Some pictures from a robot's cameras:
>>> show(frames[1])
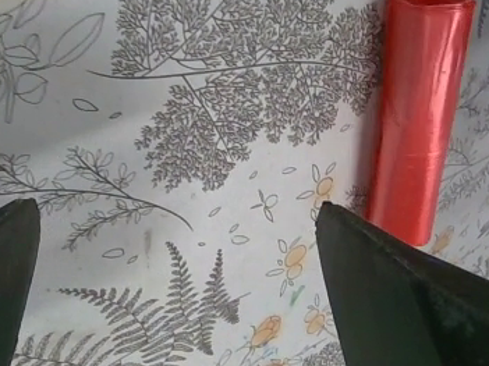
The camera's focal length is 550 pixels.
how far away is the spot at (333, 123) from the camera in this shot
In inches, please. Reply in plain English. It's about 9.3 inches away.
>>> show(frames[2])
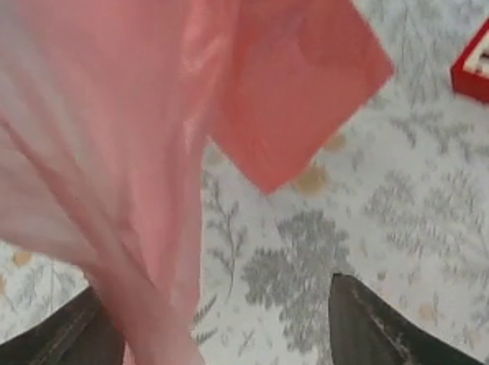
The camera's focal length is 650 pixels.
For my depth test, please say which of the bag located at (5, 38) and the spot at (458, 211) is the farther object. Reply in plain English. The spot at (458, 211) is deeper.
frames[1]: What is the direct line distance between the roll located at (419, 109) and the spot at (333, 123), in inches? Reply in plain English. About 1.4 inches.
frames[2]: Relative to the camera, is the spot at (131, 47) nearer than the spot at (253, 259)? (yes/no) yes
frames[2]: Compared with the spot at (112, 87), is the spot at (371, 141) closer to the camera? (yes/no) no
